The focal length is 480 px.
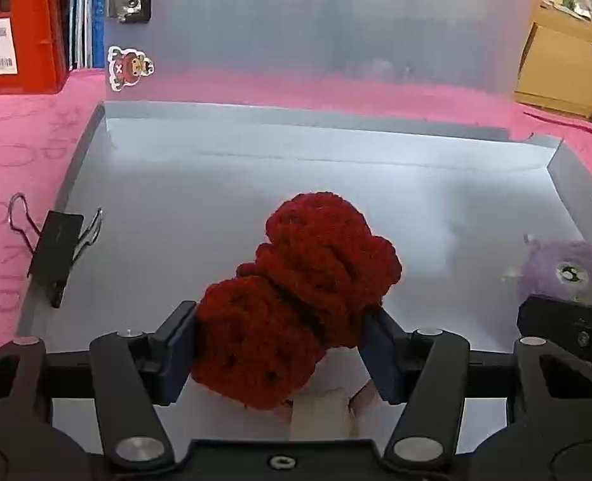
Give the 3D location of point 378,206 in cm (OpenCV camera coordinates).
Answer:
(4.5, -1.8, 25.3)

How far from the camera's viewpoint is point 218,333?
0.136 meters

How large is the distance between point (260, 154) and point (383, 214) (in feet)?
0.249

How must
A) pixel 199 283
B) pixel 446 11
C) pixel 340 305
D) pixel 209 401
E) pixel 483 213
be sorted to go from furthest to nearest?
pixel 446 11, pixel 483 213, pixel 199 283, pixel 209 401, pixel 340 305

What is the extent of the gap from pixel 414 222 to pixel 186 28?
0.621ft

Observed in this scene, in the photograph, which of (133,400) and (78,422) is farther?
(78,422)

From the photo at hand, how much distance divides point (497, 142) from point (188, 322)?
0.238 meters

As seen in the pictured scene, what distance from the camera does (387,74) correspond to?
1.126ft

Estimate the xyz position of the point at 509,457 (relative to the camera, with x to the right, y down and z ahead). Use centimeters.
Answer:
(3.0, 3.1, 5.7)

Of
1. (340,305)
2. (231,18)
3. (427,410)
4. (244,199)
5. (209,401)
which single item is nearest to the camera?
(427,410)

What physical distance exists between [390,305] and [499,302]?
61 millimetres

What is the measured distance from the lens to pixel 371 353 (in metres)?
0.129

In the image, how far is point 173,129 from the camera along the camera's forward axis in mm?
247

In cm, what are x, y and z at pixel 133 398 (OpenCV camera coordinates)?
(-2.8, 2.8, 7.5)

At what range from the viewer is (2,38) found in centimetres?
26.0

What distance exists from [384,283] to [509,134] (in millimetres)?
201

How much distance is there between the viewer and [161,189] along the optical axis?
233 millimetres

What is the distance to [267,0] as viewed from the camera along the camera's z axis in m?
0.290

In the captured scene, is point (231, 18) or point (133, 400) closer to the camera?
point (133, 400)

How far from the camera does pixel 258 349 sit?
0.446 feet

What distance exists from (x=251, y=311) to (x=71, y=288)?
0.290 ft

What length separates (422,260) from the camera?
233 millimetres

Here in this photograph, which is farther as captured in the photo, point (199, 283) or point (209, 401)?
point (199, 283)
